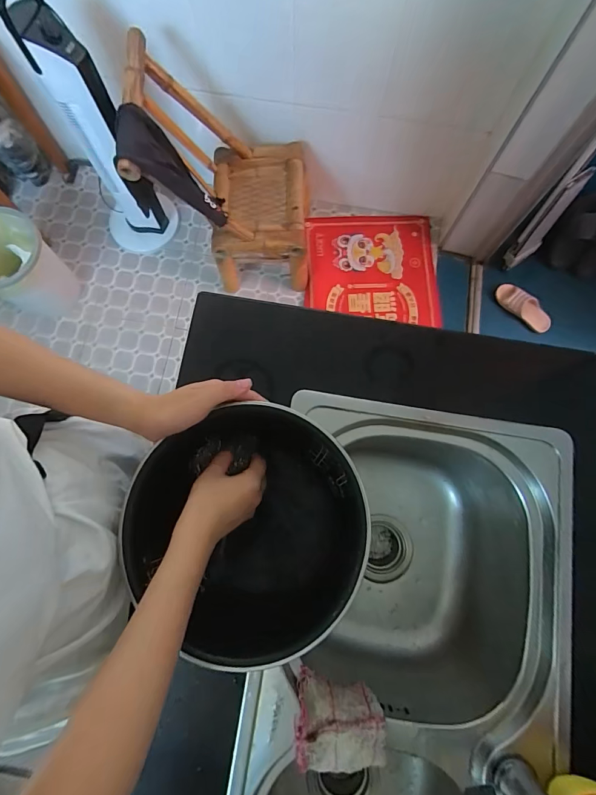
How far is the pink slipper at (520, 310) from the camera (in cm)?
136.0
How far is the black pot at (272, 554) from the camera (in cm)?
40.8
